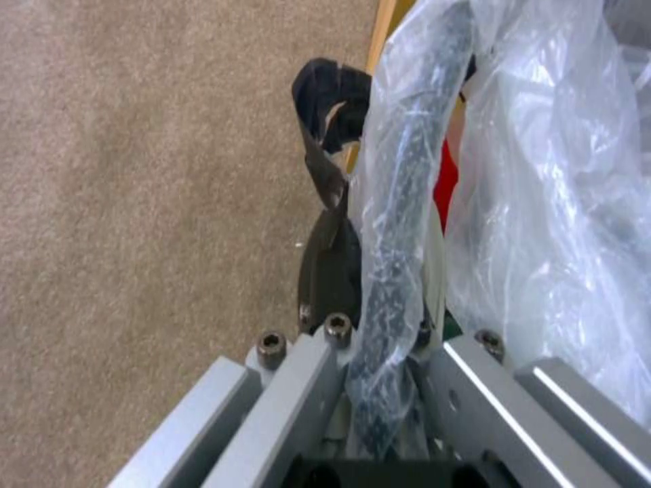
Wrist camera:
From where this photo was taken, how far away is point (x=42, y=200)? Answer in cm.
Answer: Roughly 36 centimeters.
Please tell me whether point (x=176, y=21) or point (x=132, y=348) is farther from the camera.
Answer: Point (x=176, y=21).
What is the distance between the camera and point (x=283, y=32)? Answer in cm.
Answer: Roughly 50 centimeters.
Let me know whether point (x=45, y=221) is farther from the camera than 49 centimeters. Answer yes or no.
Answer: No.
Is point (x=150, y=95) farther from the camera than point (x=45, y=268)? Answer yes or no.
Answer: Yes.
need distance point (x=132, y=348) to point (x=283, y=32)
Answer in cm.
Answer: Roughly 38 centimeters.
